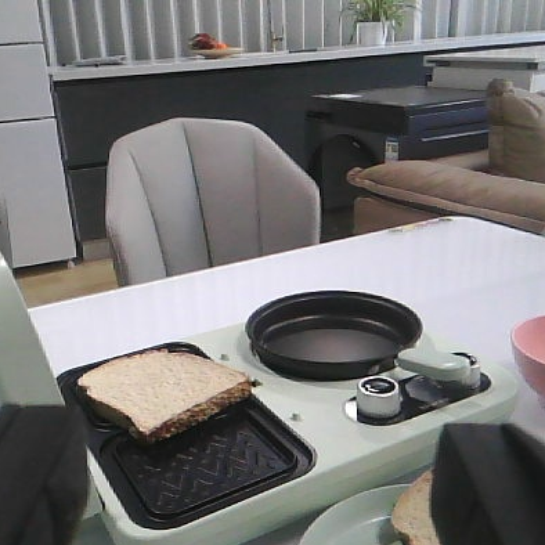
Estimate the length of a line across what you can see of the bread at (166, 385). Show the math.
Physical span ≈ 10.5 cm
Endpoints: (104, 417), (214, 362)
Span in the image = sqrt((214 - 104)^2 + (417 - 362)^2) = 123 px
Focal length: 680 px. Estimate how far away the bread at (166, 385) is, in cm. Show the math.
Depth = focal length * physical span / span in the image = 680 * 10.5 / 123 = 58.0 cm
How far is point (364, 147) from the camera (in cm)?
230.9
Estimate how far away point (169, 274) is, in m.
1.478
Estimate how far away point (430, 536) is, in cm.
45.0
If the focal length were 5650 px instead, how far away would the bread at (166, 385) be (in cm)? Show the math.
Depth = focal length * physical span / span in the image = 5650 * 10.5 / 123 = 482.3 cm
